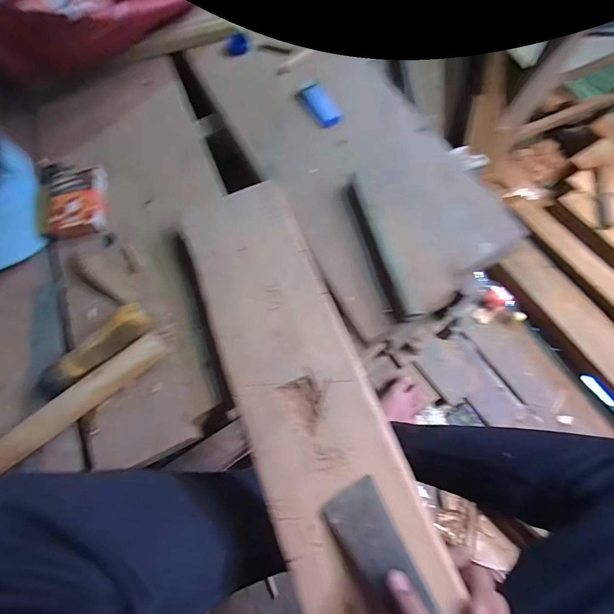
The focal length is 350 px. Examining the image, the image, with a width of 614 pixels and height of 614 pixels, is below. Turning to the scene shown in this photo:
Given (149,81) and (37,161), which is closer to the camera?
(37,161)

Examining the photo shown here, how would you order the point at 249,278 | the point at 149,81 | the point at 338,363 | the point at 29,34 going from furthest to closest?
the point at 149,81 → the point at 29,34 → the point at 249,278 → the point at 338,363

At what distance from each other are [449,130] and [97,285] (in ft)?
3.195

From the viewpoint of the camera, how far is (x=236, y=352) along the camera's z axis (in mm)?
332

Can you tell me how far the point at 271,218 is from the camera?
390 mm

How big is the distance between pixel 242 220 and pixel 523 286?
956 millimetres

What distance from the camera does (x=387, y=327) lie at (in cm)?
36.4

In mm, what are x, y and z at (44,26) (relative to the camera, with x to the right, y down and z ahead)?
(-321, -343, 429)

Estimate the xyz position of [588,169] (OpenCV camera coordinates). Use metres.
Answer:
(0.846, -0.413, 1.055)

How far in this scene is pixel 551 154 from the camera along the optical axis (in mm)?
1196

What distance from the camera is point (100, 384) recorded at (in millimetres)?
348

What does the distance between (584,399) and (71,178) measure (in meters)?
1.248

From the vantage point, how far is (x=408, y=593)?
0.236 meters

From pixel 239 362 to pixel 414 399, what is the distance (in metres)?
0.557

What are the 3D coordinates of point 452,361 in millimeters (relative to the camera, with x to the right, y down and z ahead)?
(409, 155, 989)

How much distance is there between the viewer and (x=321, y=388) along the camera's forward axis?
0.320 meters

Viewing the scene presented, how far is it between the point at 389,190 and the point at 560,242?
0.873 metres

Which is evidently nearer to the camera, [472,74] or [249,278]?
[249,278]

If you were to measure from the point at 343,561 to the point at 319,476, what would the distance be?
0.062 m

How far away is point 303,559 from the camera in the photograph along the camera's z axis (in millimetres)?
271

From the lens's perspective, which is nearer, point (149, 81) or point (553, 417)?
point (149, 81)

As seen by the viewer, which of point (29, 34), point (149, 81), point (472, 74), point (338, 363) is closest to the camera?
point (338, 363)

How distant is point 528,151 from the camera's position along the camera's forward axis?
4.029ft
